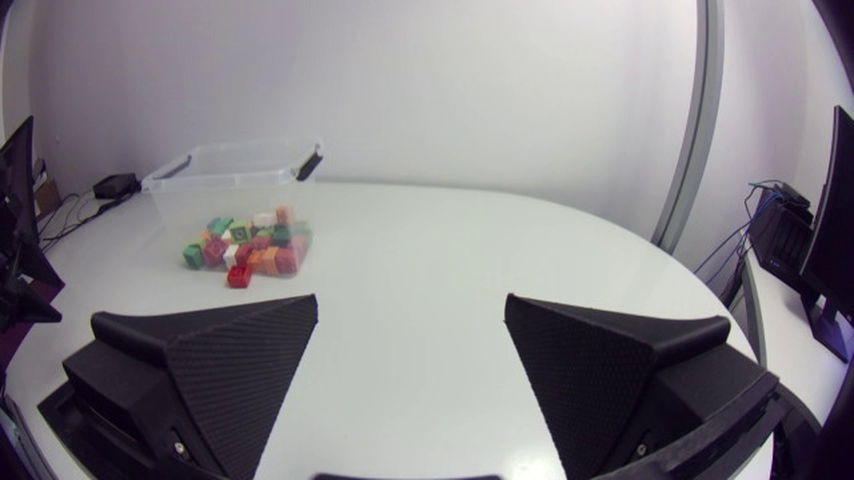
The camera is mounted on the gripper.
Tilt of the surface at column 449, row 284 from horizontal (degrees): 0
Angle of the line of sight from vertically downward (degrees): 57
